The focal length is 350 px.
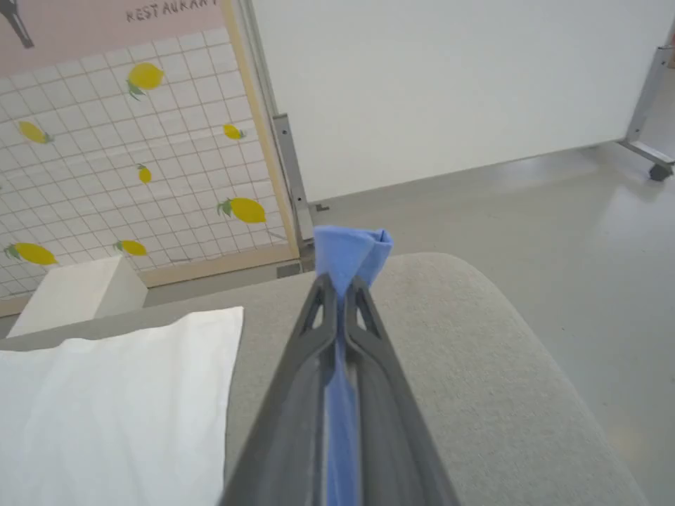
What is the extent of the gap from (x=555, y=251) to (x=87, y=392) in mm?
1061

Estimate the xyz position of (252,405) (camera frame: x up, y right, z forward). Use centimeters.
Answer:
(-14.9, -8.3, 33.5)

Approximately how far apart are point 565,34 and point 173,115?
102.3 cm

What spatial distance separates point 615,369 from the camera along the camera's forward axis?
69.7cm

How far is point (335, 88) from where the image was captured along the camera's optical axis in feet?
2.965

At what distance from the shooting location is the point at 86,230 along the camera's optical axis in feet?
2.853

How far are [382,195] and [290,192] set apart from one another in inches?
15.52

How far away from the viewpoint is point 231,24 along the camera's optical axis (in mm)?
647

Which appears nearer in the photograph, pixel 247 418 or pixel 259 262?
pixel 247 418

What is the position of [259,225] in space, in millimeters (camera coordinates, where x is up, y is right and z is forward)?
(76, -215, 948)

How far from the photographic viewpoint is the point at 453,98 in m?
0.979

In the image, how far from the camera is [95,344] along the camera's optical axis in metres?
0.419

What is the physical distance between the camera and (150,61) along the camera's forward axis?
2.165 ft

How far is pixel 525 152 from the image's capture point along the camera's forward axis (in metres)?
1.139

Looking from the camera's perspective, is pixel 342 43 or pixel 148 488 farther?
pixel 342 43

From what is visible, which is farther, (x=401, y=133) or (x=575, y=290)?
(x=401, y=133)

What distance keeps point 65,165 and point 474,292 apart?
0.891m

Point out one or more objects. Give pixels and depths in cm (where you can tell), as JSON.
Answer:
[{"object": "plain white panel", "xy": [439, 85], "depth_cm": 94.6}, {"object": "small tuft", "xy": [351, 249]}]
